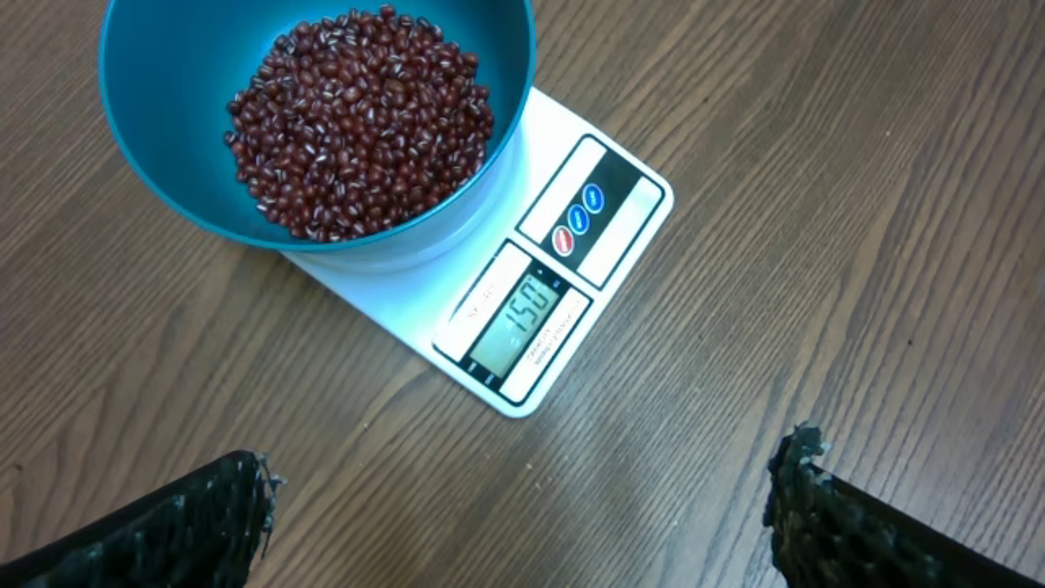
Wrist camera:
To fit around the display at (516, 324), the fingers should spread 2.1 cm.
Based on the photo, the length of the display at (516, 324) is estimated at 5.1 cm.
